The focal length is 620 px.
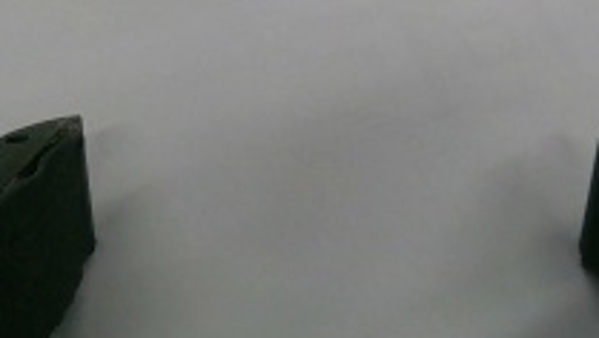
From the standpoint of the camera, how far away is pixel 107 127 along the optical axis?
118mm

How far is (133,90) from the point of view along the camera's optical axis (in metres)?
0.122

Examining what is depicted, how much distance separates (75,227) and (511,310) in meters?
0.072

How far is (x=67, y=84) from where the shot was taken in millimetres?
122

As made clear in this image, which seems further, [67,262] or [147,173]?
[147,173]

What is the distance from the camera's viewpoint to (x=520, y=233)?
114 millimetres

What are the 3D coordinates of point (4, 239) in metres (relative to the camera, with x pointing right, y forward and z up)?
(-0.032, 0.067, -0.008)

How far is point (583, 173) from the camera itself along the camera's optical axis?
119 mm

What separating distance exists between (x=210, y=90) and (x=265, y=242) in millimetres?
33

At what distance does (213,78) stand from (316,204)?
0.109 feet

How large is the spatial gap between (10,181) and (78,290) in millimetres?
41

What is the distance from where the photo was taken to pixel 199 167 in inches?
4.57

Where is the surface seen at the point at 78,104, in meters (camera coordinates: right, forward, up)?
(-0.043, 0.120, 0.013)

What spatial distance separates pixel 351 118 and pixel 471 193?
1.04 inches

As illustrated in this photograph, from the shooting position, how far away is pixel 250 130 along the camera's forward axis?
120 mm

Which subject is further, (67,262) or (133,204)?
(133,204)

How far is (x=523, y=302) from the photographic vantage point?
109 millimetres

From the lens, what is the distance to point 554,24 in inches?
5.22

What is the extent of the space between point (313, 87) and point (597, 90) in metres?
0.057

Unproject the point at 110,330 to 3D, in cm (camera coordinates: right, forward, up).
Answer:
(-3.1, 10.4, -2.7)
